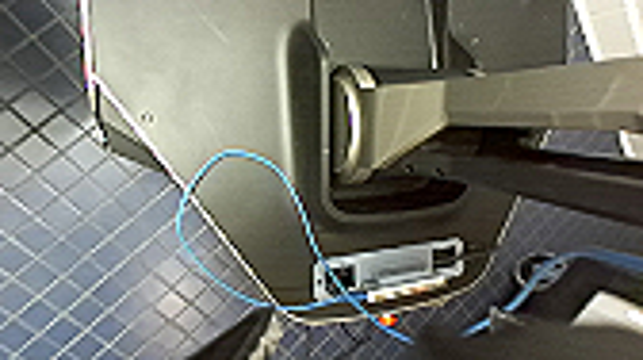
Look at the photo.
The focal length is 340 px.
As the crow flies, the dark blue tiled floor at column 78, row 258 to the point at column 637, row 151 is 149.8 centimeters.
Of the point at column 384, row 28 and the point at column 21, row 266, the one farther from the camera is the point at column 21, row 266.
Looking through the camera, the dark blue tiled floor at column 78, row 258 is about 60.6 centimeters away.
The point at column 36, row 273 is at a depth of 58.9 centimeters.
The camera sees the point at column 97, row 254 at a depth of 61.4 centimeters.
